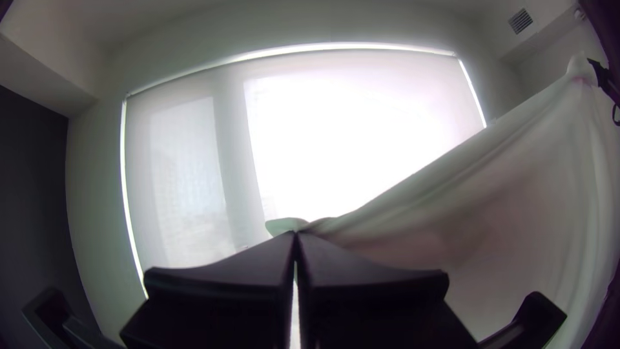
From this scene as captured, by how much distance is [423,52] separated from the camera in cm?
88.4

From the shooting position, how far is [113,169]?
801mm

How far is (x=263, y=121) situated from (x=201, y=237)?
516 millimetres

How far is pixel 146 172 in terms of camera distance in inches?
31.94

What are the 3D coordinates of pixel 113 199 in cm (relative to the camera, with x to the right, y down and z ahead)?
(-85.5, 9.6, 79.4)

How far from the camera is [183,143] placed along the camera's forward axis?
0.822 metres

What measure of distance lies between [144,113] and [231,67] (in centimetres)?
45.2

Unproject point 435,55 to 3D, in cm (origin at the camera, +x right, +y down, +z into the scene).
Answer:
(76.1, -66.3, 88.6)

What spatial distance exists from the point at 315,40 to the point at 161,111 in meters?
0.754

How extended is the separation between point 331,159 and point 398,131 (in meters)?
0.325

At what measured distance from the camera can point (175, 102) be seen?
830mm

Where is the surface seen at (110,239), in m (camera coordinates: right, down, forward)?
(-0.901, 0.296, 0.783)

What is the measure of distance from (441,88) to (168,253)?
148.6cm

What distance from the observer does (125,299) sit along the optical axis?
2.539ft

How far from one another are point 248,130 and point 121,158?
0.634m

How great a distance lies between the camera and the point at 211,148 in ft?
2.707

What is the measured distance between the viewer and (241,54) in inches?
33.17

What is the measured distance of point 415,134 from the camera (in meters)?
0.854
